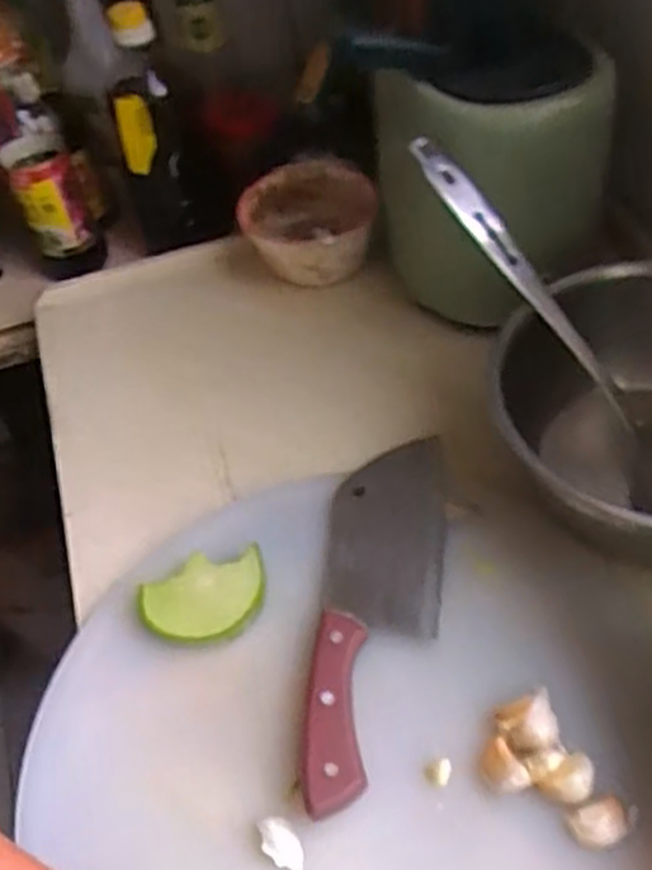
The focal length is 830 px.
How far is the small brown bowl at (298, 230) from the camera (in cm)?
75.9
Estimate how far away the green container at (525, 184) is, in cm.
66.1
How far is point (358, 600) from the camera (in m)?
0.52
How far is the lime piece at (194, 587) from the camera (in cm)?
53.8
